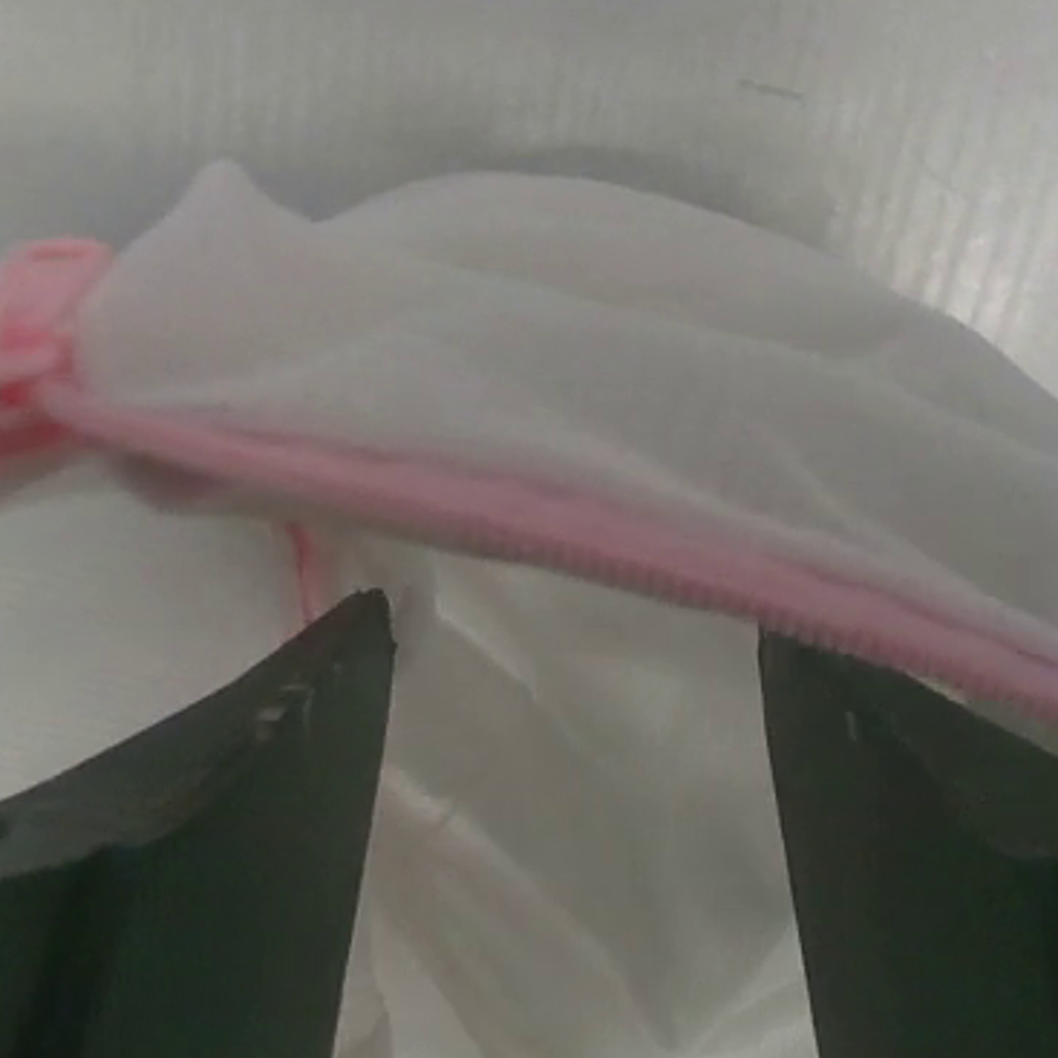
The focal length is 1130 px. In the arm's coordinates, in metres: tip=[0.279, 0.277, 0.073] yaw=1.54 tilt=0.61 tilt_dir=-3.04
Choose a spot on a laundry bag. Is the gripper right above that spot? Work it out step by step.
Laundry bag: at (615, 428)
Going straight down, the gripper lands at: (606, 494)
Error right in the picture: about 0.003 m
Error up in the picture: about 0.014 m
Picture right, in the arm's axes = (cos(yaw), sin(yaw)) = (cos(1.54), sin(1.54)) = (0.031, 1.000)
Picture up, in the arm's axes = (-sin(yaw), cos(yaw)) = (-1.000, 0.031)
Move = error right * picture right + error up * picture up = 0.003 * (0.031, 1.000) + 0.014 * (-1.000, 0.031) = (-0.014, 0.003) m
New position = tip + move = (0.279, 0.277) + (-0.014, 0.003) = (0.265, 0.280) m
Length of the move = sqrt((-0.014)^2 + 0.003^2) = 0.014 m
Lined up (within 0.02 m)? 0.014 < 0.02, so yes
